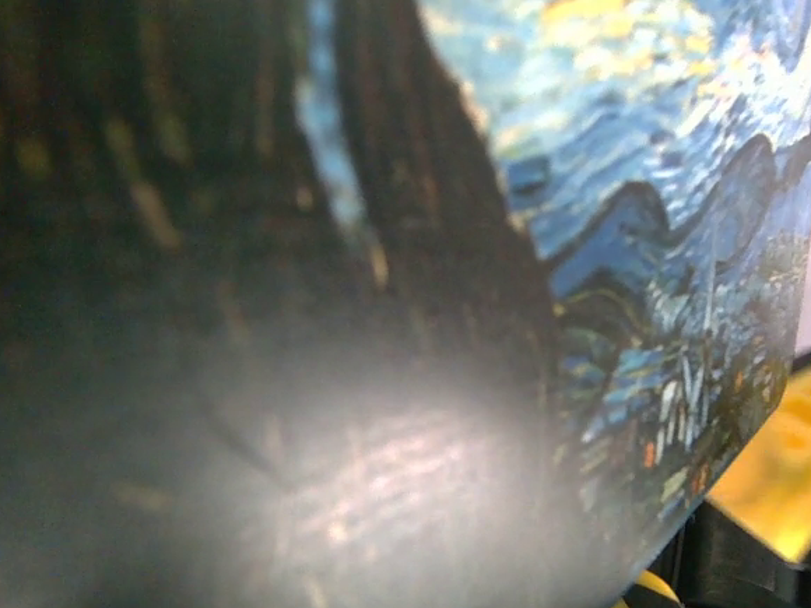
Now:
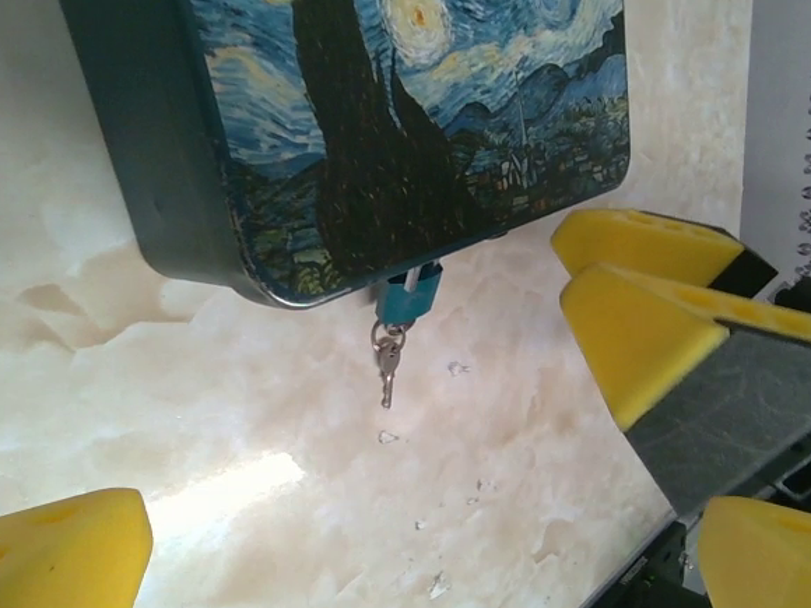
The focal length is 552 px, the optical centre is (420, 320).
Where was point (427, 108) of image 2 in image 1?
moved
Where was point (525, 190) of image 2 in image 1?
moved
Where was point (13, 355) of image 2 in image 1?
out of view
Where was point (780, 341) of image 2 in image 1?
out of view
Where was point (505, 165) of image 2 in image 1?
moved
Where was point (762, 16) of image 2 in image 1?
out of view
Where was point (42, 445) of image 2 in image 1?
out of view
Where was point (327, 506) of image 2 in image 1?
out of view
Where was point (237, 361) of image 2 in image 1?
out of view
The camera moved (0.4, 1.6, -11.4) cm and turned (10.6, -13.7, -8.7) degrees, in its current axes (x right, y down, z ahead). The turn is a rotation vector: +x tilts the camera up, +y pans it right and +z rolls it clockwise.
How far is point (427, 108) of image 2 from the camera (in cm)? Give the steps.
Match in image 1: it moved, so can't triangulate
Depth by eye ≈ 14.2 cm
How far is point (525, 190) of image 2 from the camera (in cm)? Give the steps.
Match in image 1: it moved, so can't triangulate
Depth by eye ≈ 17.5 cm
